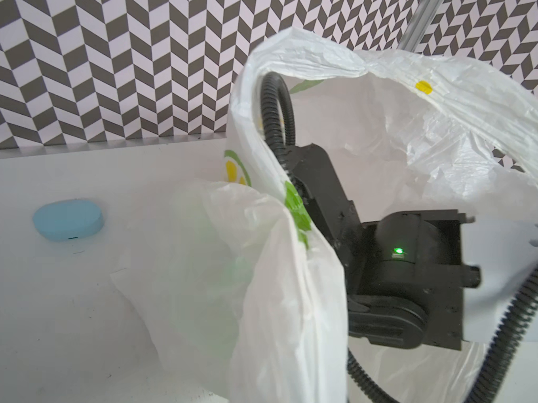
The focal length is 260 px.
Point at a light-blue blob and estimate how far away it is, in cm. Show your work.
Location: (67, 220)
Edge pixels: (65, 200), (71, 239)
Size in pixels = √((71 − 65)² + (239 − 200)²) = 39 px
Actual size ≈ 4.8 cm
Distance = focal length × actual size ÷ size in pixels = 260 × 4.8 ÷ 39 = 32.0 cm
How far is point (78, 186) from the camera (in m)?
0.350
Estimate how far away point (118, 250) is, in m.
0.321
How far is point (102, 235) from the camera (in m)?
0.324
